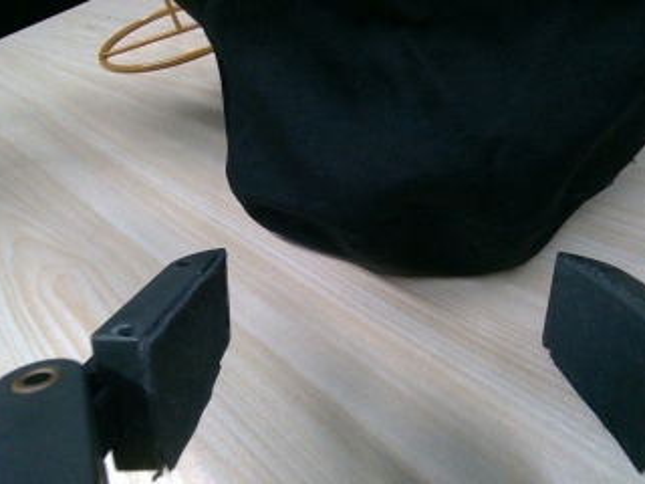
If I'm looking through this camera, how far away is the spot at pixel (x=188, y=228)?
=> 21.3cm
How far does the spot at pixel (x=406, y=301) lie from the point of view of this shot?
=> 15.5cm
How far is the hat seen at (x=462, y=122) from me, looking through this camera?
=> 11.8cm
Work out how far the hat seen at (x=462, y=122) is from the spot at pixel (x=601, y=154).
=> 4.8cm
